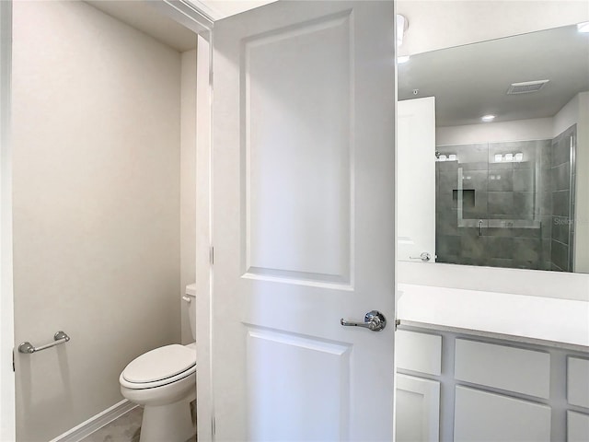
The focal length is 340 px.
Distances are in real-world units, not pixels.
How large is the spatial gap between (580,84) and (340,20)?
3.56 feet

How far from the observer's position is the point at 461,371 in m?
1.24

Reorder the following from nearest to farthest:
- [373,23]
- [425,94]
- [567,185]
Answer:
[373,23] → [567,185] → [425,94]

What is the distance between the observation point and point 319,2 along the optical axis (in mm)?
1237

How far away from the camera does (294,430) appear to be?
1.37 metres

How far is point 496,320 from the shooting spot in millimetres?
1286

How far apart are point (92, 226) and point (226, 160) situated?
1167 mm

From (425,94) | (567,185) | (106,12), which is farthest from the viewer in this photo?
(106,12)

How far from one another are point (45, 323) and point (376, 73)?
6.74 feet

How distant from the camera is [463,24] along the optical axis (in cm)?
163

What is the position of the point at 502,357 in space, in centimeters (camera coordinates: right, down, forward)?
(72, 47, 118)

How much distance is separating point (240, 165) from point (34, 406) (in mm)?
1713

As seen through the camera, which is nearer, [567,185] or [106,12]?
[567,185]

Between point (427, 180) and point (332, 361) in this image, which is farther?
point (427, 180)

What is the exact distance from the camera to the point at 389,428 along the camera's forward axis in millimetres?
1191

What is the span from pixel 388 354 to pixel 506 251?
0.85 metres

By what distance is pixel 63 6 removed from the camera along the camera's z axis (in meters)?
1.90

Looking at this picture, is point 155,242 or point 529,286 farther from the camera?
point 155,242

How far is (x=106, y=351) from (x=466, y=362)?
2.07 m

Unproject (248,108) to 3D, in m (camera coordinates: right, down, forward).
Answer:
(-0.19, -0.47, 1.42)

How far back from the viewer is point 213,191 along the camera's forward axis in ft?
4.96

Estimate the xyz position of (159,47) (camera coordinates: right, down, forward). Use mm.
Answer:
(-978, -1258, 2475)

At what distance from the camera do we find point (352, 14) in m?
1.19
